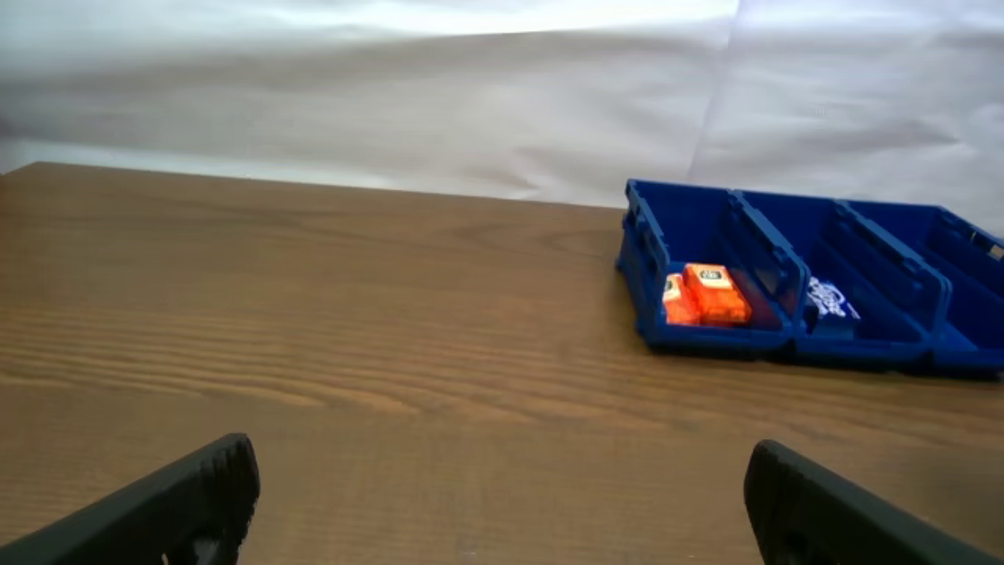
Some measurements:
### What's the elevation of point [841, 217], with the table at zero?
74 mm.

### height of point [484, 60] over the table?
155 mm.

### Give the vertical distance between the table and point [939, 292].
74 mm.

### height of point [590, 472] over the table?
0 mm.

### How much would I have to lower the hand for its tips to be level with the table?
167 mm.

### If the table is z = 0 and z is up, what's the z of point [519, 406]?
0 mm.

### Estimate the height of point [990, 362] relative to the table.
23 mm.

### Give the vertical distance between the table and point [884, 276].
58 mm.

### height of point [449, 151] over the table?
54 mm.

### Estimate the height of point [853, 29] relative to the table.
213 mm.

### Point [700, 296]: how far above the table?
34 mm.

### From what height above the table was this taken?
249 mm.

